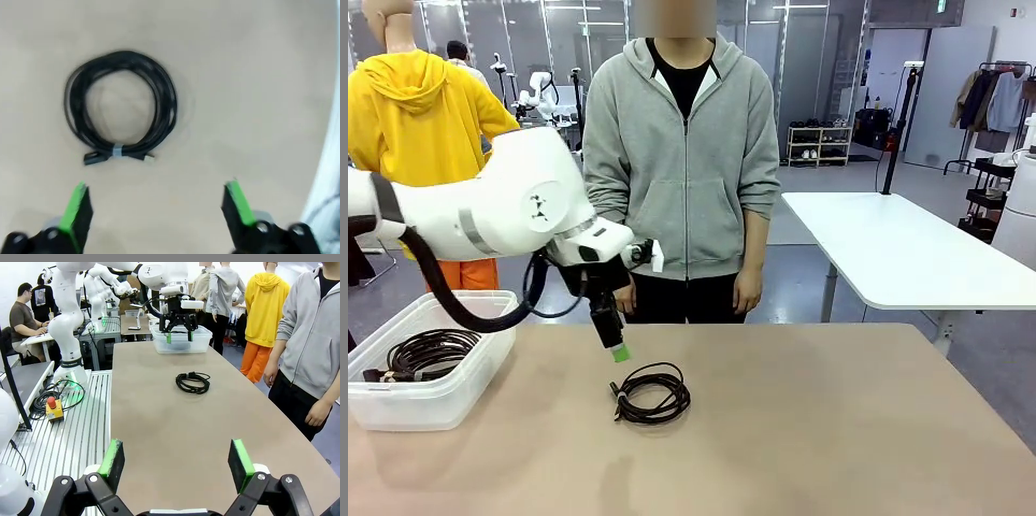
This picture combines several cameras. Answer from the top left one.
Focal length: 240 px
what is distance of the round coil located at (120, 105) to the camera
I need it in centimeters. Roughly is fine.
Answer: 29 cm
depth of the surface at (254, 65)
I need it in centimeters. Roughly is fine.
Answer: 30 cm
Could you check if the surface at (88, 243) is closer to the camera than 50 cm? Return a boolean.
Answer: true
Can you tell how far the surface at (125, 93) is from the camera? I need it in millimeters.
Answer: 293 mm
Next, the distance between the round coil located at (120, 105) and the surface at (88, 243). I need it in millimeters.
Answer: 219 mm
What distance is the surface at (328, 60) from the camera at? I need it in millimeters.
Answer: 307 mm
